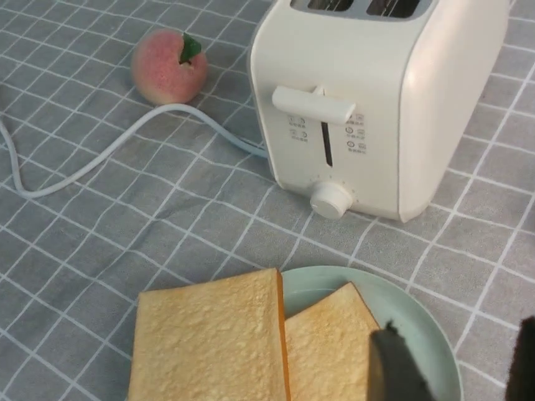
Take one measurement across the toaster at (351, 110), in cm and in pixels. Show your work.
Physical size ≈ 17.7 cm
Edge pixels: (256, 110), (473, 110)
Size in pixels = 473 - 256 = 217 px
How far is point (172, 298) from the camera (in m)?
0.444
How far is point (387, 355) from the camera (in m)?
0.098
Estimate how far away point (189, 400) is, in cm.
38.8
